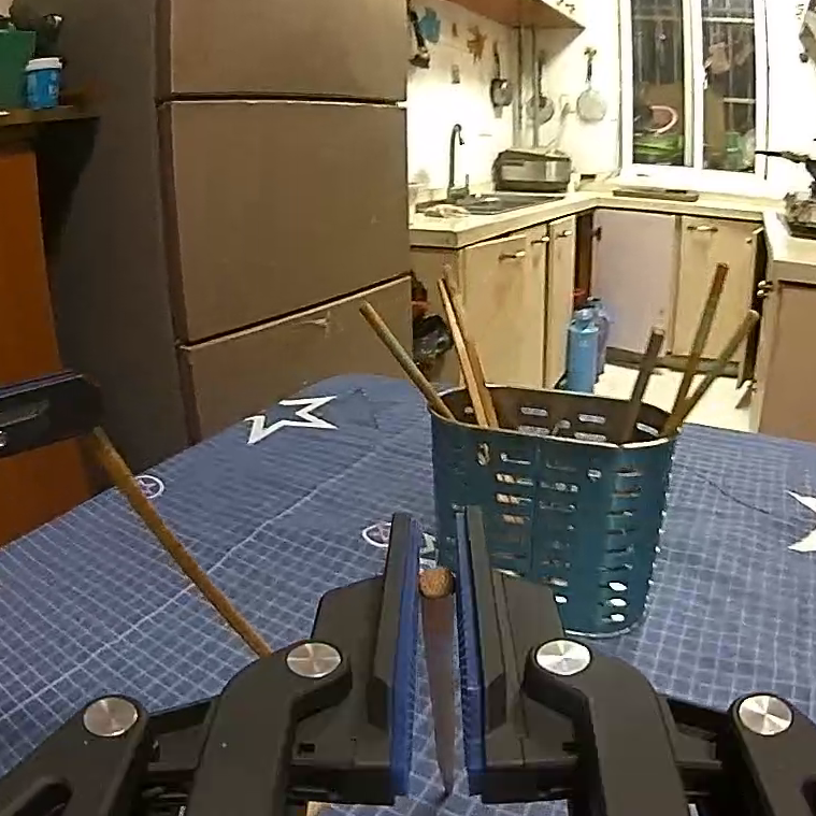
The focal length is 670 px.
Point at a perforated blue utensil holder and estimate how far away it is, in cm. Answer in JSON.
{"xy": [574, 507], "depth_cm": 36.8}
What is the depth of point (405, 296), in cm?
133.8
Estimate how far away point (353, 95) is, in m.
1.093
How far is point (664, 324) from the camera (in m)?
2.916
